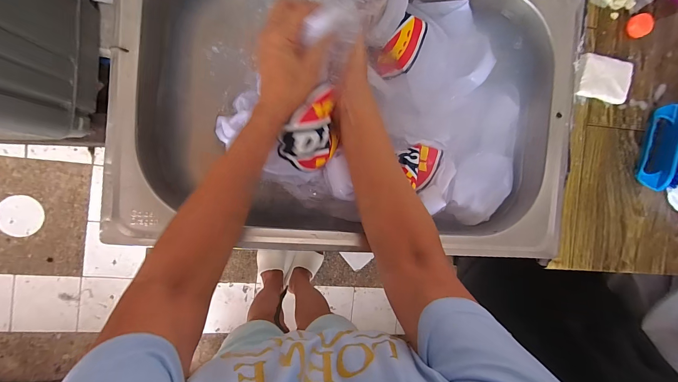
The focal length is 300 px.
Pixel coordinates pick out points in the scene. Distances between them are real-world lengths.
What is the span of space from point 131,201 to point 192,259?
0.13 metres

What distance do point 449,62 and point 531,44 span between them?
12.5cm

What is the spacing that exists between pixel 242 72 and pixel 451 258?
1.14 metres

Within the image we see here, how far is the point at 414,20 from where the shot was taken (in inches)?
17.05

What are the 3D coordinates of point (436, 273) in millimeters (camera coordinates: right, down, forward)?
(104, 89, 326)

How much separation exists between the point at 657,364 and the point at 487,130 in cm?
87.4

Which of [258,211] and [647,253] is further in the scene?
[647,253]

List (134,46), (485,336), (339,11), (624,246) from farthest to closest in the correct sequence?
(624,246) → (134,46) → (339,11) → (485,336)

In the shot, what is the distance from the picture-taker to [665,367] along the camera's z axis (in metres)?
0.78

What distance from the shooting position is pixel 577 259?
46.1 centimetres

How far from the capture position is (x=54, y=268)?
105.1cm

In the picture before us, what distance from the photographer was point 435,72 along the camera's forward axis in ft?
1.49

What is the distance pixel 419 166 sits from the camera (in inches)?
17.89

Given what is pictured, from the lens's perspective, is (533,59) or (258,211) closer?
(258,211)

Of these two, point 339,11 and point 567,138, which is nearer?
point 339,11

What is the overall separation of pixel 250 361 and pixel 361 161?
0.759 ft

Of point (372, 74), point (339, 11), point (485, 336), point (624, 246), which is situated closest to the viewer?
point (485, 336)

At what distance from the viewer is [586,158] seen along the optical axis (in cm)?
45.2

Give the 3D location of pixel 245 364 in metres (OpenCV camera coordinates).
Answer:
(-0.074, 0.138, 0.241)

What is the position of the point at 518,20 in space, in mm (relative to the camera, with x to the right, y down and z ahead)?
(267, -254, 452)

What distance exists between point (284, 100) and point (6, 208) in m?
1.27

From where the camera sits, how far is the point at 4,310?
1.04m

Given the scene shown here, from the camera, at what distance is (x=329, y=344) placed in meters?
0.28
